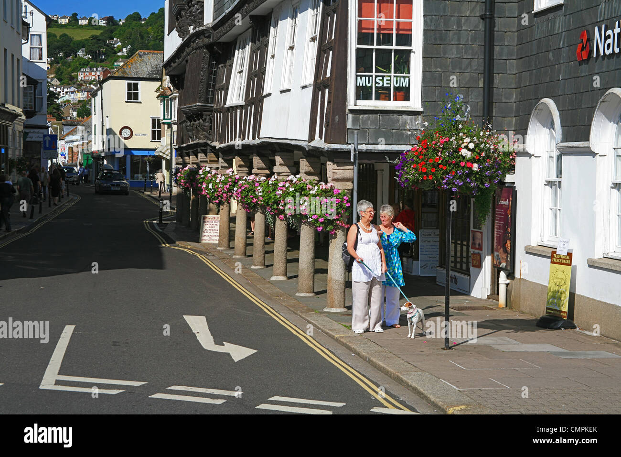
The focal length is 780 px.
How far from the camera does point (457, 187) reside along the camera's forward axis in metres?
10.8

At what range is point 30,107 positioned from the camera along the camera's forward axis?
58219 mm

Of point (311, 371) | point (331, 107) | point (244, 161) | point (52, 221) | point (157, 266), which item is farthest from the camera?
point (52, 221)

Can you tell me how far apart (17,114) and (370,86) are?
32530 mm

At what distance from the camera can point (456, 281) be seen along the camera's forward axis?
653 inches

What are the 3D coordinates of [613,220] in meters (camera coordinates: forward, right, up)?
(11.42, 4.46, 0.12)

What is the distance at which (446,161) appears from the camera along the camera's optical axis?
10.7 meters

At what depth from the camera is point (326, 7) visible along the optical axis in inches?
586

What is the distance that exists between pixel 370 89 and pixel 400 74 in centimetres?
61

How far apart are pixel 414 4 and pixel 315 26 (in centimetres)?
292

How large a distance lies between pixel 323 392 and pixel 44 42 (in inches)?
2585

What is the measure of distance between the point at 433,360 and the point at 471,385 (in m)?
1.36

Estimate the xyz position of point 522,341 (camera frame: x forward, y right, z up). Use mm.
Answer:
(10969, 2995, -1591)

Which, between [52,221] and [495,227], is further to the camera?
[52,221]

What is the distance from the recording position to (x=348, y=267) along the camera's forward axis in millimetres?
11258

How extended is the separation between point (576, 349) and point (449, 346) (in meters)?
1.71

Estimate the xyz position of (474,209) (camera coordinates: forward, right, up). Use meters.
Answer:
(15.52, 3.27, 0.38)

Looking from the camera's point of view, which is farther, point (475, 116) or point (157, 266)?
point (157, 266)

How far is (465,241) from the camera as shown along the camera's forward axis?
16.1 meters

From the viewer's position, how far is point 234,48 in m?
26.4

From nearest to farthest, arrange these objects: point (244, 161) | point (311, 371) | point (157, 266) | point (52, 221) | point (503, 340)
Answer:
point (311, 371)
point (503, 340)
point (157, 266)
point (244, 161)
point (52, 221)

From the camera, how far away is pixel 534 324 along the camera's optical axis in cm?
1259

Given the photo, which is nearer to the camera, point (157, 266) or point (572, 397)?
point (572, 397)
